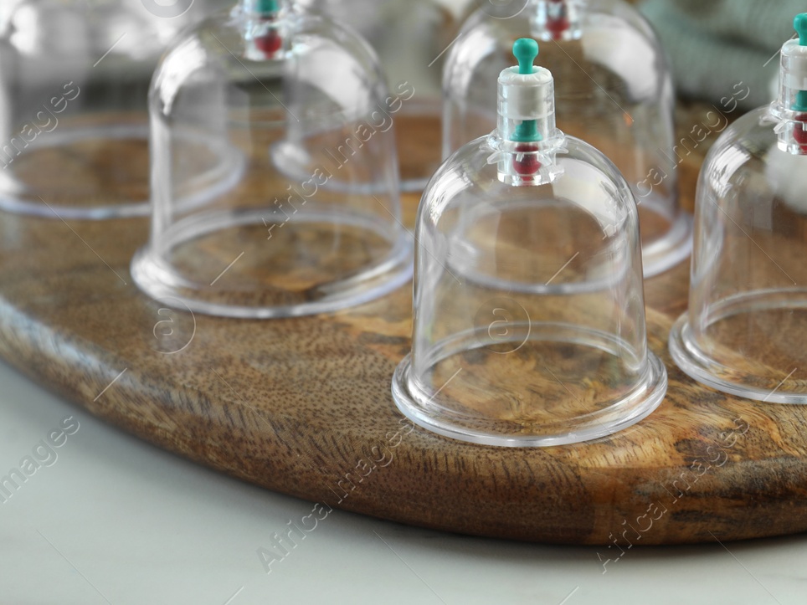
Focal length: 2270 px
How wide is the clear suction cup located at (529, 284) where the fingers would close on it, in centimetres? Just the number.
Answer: 3.9
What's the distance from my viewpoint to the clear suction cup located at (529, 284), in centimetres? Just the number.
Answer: 41.8
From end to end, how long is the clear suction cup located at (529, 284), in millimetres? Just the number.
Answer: 72
